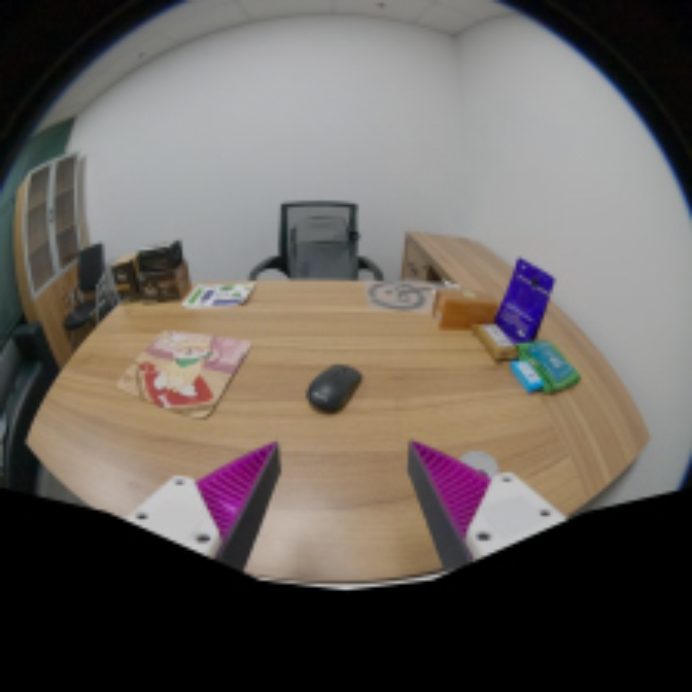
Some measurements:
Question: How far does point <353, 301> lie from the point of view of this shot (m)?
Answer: about 0.700 m

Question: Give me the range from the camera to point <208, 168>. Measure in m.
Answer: about 1.379 m

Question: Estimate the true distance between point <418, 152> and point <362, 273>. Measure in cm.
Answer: about 98.0 cm

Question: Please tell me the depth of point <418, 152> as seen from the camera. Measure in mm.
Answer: about 1442 mm

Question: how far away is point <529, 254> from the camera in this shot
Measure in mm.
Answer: about 1014 mm

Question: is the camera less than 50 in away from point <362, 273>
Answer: no

